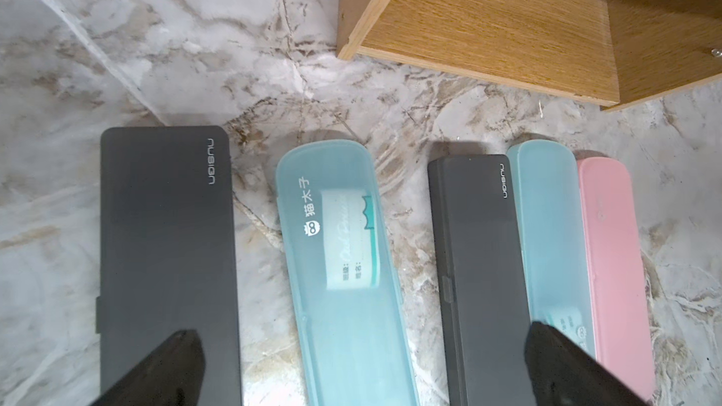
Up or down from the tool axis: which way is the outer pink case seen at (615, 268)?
For pointing at the outer pink case seen at (615, 268), the required vertical shift in the gripper's frame is down.
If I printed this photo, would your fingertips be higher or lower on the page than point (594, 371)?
The fingertips are higher in the photo.
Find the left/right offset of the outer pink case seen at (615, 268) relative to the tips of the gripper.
The lateral shift required before the jaws line up with the outer pink case seen at (615, 268) is 9.8 in right.
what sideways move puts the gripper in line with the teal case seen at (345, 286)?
Lining my fingers up with the teal case seen at (345, 286) takes a sideways move of 0.5 in left.
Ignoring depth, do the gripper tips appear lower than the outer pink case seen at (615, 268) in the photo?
Yes.
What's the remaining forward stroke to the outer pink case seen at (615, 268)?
The along-axis distance from the fingertips to the outer pink case seen at (615, 268) works out to 7.3 in.
